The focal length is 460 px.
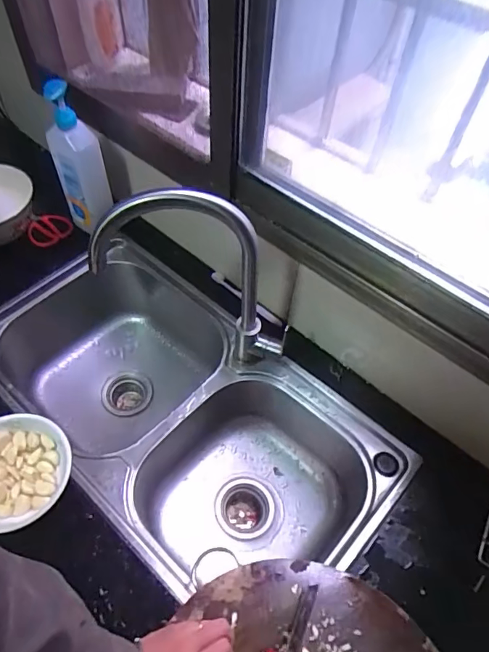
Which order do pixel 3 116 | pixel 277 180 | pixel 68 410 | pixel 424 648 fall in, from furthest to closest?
pixel 3 116 → pixel 68 410 → pixel 277 180 → pixel 424 648

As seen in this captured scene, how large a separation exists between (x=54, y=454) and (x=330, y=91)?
3.569 feet

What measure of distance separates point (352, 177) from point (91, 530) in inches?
28.29

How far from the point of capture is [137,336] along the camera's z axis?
105.3cm

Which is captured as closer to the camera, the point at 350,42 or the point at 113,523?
the point at 113,523

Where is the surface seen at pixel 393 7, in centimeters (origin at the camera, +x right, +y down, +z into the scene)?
(26.0, -55.6, 84.6)

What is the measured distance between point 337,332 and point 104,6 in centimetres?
82.0

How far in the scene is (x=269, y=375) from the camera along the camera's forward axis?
804mm

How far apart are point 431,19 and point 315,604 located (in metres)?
0.78

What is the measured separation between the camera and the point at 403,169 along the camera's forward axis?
0.80m

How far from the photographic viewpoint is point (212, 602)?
54.5 centimetres

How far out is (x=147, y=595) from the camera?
1.922 feet

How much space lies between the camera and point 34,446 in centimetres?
66.6

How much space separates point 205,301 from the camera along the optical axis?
916 millimetres

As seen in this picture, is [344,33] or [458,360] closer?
[458,360]

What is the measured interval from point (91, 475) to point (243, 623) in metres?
0.31

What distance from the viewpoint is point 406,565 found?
24.57 inches

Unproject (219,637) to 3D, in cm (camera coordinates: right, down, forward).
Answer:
(-2.8, 34.7, 48.8)

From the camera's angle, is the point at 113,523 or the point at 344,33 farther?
the point at 344,33

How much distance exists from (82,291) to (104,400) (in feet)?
0.94

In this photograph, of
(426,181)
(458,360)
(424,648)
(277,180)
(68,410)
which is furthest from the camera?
(68,410)

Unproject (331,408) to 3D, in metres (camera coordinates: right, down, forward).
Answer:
(0.145, 0.140, 0.769)

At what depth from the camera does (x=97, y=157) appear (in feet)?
2.78
